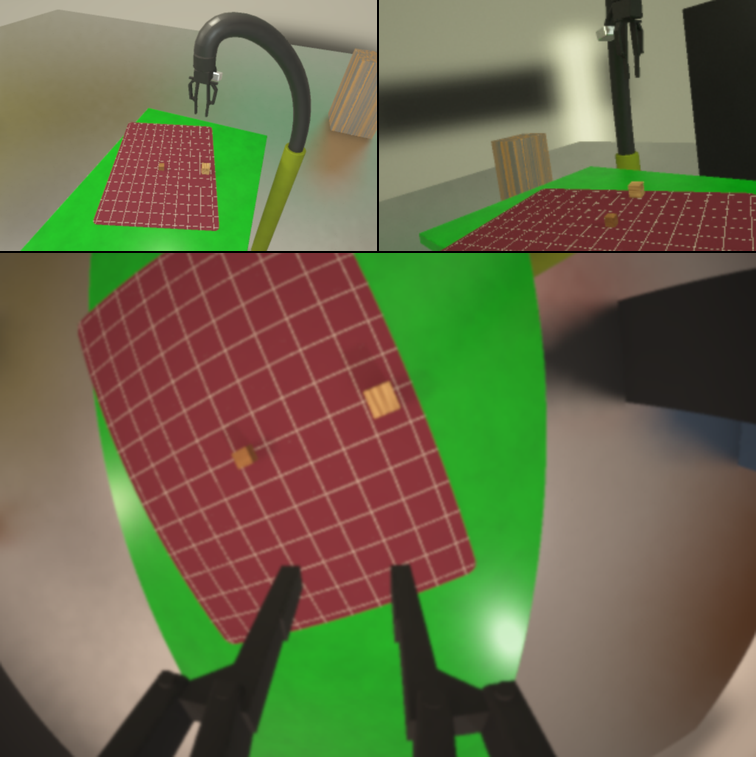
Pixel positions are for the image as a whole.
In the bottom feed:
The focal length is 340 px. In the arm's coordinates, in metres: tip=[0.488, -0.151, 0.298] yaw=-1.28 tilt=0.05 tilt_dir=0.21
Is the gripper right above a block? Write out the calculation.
Block: pixel (382, 399)
Where the gripper would land: (361, 441)
Error right in the picture: about 0.024 m
Error up in the picture: about 0.047 m
Picture right, in the arm's axes = (cos(yaw), sin(yaw)) = (cos(-1.28), sin(-1.28)) = (0.287, -0.958)
Picture up, in the arm's axes = (-sin(yaw), cos(yaw)) = (0.958, 0.287)
Move = error right * picture right + error up * picture up = 0.024 * (0.287, -0.958) + 0.047 * (0.958, 0.287) = (0.052, -0.010) m
Goal = tip + move = (0.488, -0.151) + (0.052, -0.010) = (0.540, -0.161) m
Length of the move = sqrt(0.052^2 + (-0.010)^2) = 0.053 m
Lined up (within 0.02 m)? 0.053 >= 0.02, so no
